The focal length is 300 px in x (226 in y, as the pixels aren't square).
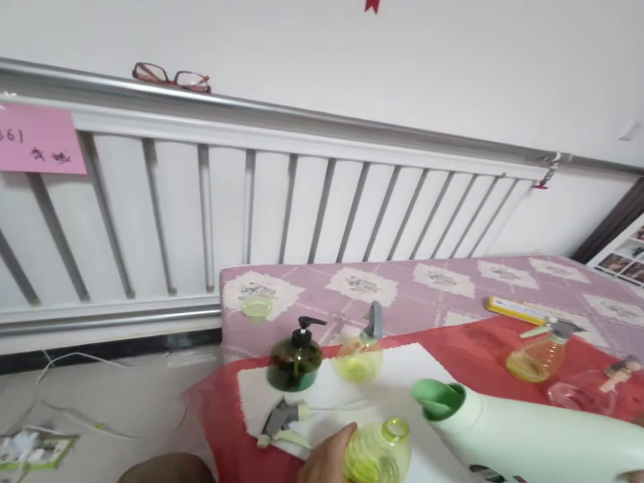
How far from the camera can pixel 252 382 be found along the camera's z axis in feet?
1.554

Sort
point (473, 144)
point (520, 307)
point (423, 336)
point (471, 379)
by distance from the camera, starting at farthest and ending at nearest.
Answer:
1. point (473, 144)
2. point (520, 307)
3. point (423, 336)
4. point (471, 379)

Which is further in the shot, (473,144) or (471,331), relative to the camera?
(473,144)

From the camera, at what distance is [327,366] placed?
525 millimetres

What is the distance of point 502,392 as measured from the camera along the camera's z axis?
527 millimetres

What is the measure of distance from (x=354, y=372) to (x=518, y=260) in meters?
1.057

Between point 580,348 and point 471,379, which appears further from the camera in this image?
point 580,348

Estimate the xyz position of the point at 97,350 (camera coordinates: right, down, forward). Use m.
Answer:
(-0.736, 0.478, 0.986)

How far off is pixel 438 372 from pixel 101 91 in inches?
35.96

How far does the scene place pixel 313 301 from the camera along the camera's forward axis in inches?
29.41

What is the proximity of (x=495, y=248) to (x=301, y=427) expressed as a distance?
1187 millimetres

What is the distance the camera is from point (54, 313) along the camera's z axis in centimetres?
82.6

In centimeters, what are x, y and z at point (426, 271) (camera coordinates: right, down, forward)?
(36.0, 13.7, 101.2)

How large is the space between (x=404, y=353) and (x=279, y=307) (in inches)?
12.06

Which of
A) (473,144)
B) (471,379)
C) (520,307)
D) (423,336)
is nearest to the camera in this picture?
(471,379)

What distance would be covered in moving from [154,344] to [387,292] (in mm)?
853

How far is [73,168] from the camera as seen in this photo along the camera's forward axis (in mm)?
598

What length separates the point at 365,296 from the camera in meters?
0.796

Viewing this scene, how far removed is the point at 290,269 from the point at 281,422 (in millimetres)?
547

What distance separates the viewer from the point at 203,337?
1.152m

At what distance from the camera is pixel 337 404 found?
0.440 meters

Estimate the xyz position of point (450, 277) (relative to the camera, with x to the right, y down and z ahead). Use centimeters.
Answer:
(43.2, 16.0, 98.2)

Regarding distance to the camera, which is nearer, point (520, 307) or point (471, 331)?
point (471, 331)
